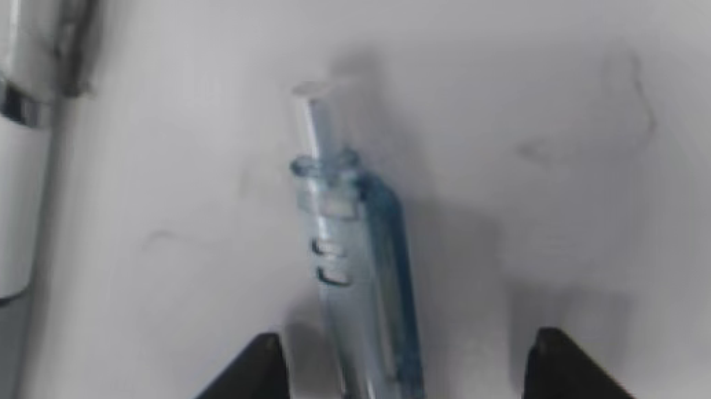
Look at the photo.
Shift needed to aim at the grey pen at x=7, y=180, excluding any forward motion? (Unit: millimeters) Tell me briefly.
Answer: Shift it 58 mm to the left and 36 mm up.
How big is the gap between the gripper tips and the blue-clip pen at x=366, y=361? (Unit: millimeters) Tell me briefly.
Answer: About 10 mm straight-line.
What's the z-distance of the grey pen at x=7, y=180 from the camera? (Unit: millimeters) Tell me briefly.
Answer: It's 100 mm away.
